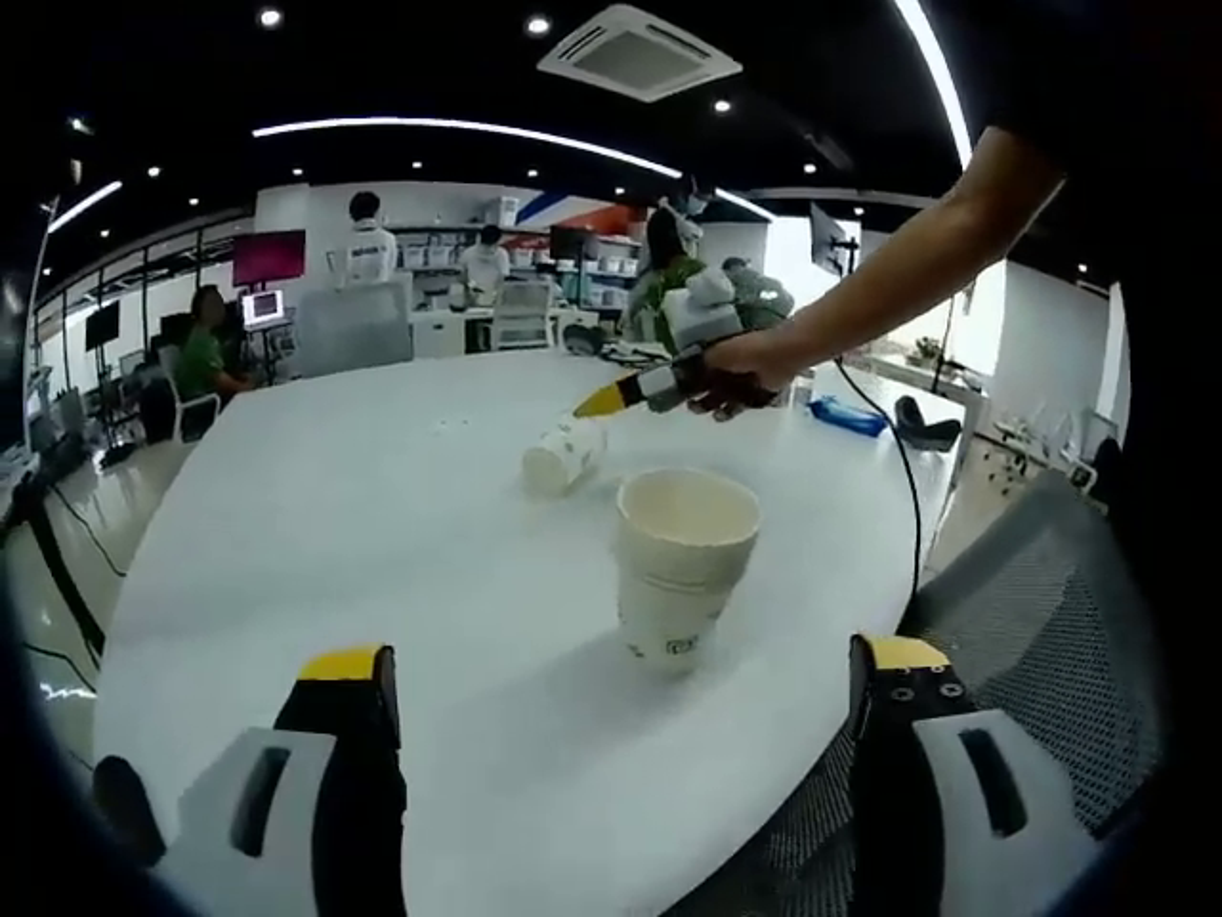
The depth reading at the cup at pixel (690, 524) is 225 mm.
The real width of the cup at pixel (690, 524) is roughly 58 mm.
